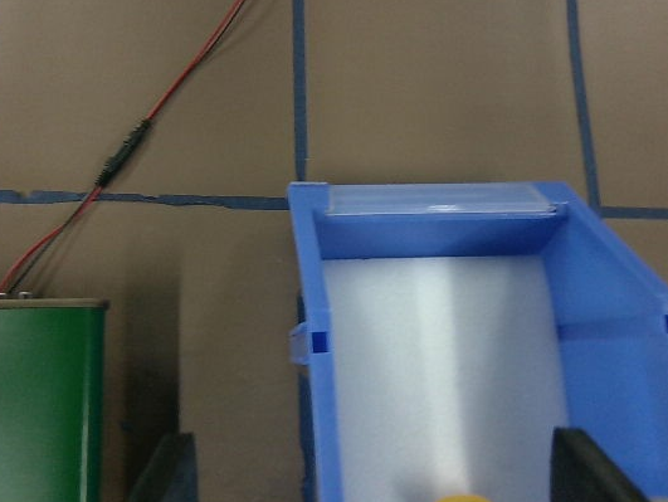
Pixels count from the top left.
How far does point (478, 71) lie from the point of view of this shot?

482 millimetres.

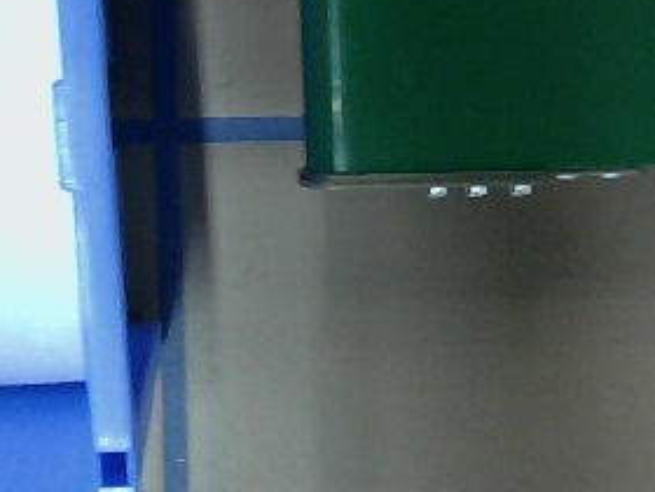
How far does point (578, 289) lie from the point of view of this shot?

455 millimetres.

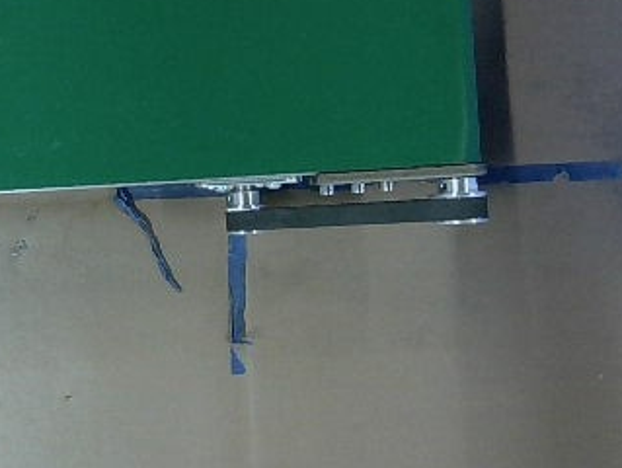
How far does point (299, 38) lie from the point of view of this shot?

419 millimetres.

